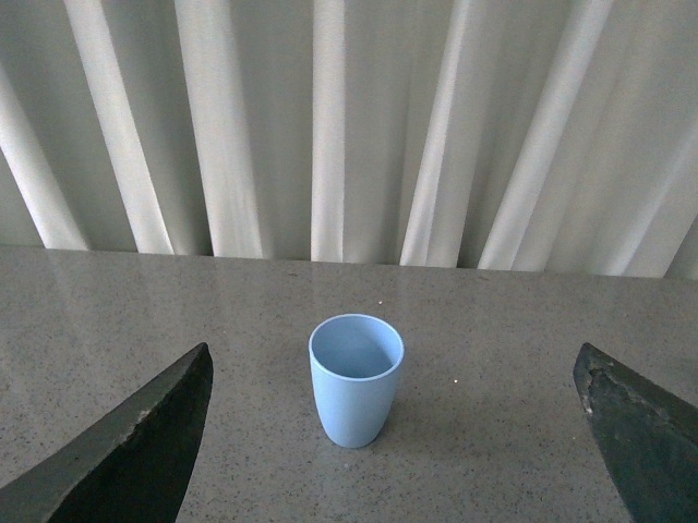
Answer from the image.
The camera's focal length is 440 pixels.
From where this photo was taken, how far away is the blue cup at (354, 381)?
I'd estimate 0.328 metres.
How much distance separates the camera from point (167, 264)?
Close to 0.655 metres.
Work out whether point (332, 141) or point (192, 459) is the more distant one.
That would be point (332, 141).
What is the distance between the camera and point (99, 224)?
Roughly 0.694 metres.
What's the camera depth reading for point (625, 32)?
Its depth is about 0.477 metres.
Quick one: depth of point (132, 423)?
0.071 metres.
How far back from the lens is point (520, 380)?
Roughly 0.469 metres.
